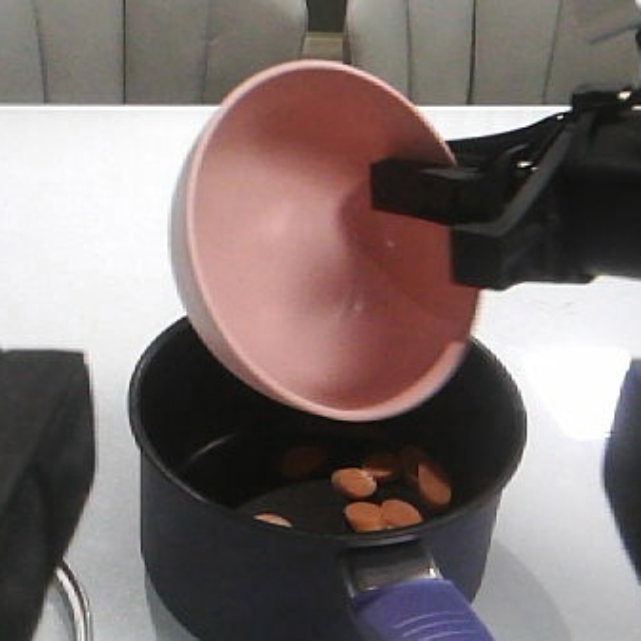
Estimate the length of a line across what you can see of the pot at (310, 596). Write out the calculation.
True size ≈ 14.3 cm
Opposite edges: (140, 495), (493, 523)
Size in the image = √((493 − 140)² + (523 − 495)²) = 354 px
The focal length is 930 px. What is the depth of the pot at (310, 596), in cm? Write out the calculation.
Depth = focal length × true size ÷ size in the image = 930 × 14.3 ÷ 354 = 37.6 cm
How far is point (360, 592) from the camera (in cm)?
32.9
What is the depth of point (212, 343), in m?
0.32
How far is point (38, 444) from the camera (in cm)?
9.8
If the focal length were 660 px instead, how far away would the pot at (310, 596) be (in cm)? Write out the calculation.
Depth = focal length × true size ÷ size in the image = 660 × 14.3 ÷ 354 = 26.7 cm
